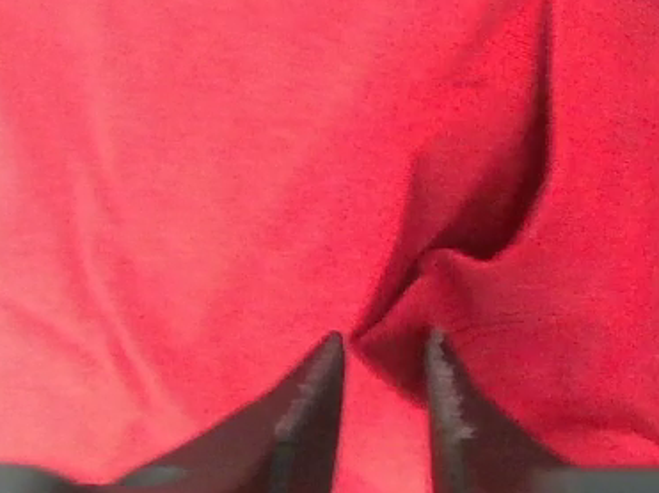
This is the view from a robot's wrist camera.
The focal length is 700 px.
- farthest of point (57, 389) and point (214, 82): point (57, 389)
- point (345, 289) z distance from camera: 7.0 in
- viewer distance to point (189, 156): 7.0 in
